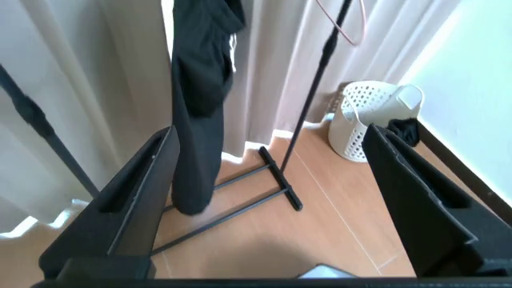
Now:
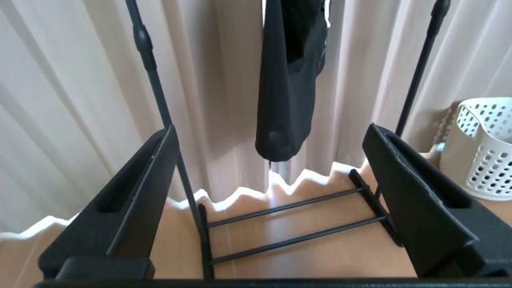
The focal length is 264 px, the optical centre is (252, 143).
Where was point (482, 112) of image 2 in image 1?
[359, 92]
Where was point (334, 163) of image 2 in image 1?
[246, 143]
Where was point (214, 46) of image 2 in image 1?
[114, 69]
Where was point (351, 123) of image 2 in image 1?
[259, 111]
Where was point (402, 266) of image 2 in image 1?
[299, 228]
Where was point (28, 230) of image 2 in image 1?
out of view
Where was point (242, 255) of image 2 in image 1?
[171, 245]
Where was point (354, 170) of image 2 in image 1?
[263, 147]
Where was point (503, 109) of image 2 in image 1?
[373, 89]
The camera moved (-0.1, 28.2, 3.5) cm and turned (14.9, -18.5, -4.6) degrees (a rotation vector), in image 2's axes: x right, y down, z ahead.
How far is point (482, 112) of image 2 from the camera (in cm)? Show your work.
Same point in image 1: (359, 92)
Lens distortion: small
Corrected for the turn = (359, 92) rotated by (-14.9, 18.5, 4.6) degrees = (478, 173)
Shift in y = 173 − 112 = 61 px
Pixels from centre = 173 − 143 = 30 px
Depth = (focal length × move down − pixels from centre × move ahead) ÷ shift = (264 × 28.2 − 30 × 3.5) ÷ 61 = (7444.8 − 105) ÷ 61 = 7339.8 ÷ 61 = 120.3 cm
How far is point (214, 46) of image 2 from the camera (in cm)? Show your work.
Same point in image 1: (114, 69)
Lens distortion: small
Corrected for the turn = (114, 69) rotated by (-14.9, 18.5, 4.6) degrees = (216, 137)
Shift in y = 137 − 46 = 91 px
Pixels from centre = 137 − 143 = -6 px
Depth = (focal length × move down − pixels from centre × move ahead) ÷ shift = (264 × 28.2 − (-6) × 3.5) ÷ 91 = (7444.8 − (-21)) ÷ 91 = 7465.8 ÷ 91 = 82.0 cm
